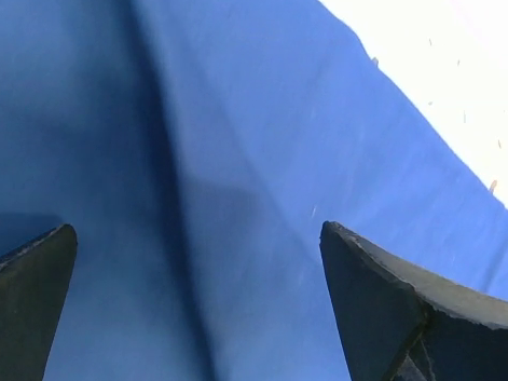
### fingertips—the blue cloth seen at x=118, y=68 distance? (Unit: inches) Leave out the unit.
2.8

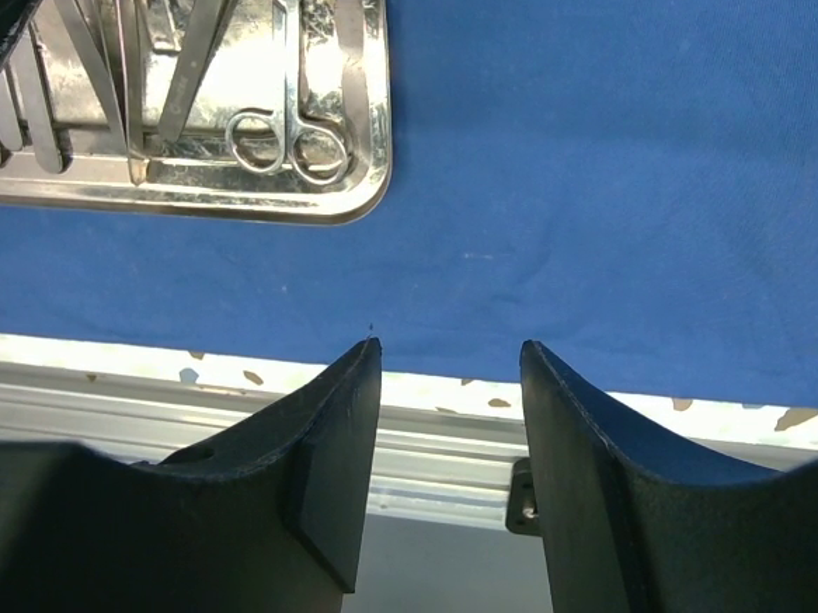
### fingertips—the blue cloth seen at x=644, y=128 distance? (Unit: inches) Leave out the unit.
5.1

